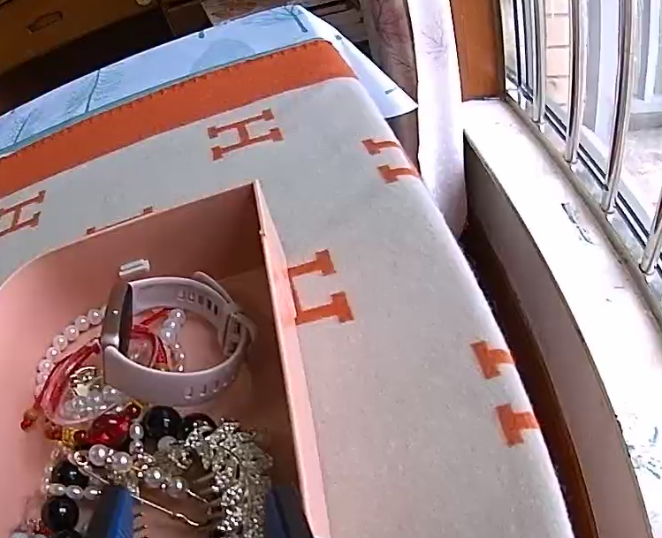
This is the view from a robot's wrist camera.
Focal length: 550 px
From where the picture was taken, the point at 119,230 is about 22.0 centimeters away.
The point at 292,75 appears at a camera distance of 39.0 centimeters.
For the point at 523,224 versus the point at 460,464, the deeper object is the point at 523,224.
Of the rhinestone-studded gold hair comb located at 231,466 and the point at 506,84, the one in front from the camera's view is the rhinestone-studded gold hair comb located at 231,466.
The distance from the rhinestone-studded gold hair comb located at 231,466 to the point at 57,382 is 10.1 centimeters.
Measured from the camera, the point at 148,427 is 18.6 centimeters away.
